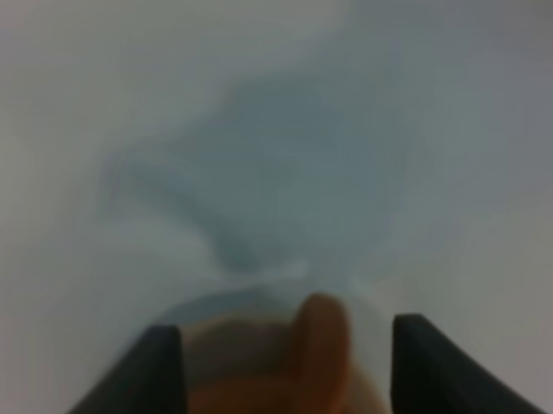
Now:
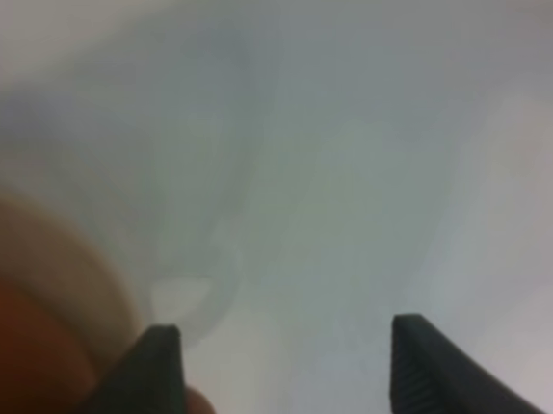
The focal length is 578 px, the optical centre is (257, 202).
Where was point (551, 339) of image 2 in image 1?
out of view
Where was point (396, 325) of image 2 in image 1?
on the gripper
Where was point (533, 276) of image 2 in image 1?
out of view
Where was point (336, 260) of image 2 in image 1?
out of view
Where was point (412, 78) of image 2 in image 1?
out of view
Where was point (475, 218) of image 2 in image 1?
out of view
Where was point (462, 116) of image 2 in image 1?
out of view
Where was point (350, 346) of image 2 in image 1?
out of view
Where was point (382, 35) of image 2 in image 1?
out of view
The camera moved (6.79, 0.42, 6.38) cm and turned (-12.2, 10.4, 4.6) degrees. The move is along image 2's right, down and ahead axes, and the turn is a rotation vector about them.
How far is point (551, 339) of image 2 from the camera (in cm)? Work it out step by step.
Match in image 1: out of view, so can't triangulate
Depth ~ 22.9 cm
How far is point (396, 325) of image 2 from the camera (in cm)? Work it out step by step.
Match in image 1: it moves with the camera, so can't triangulate
Depth ~ 11.1 cm
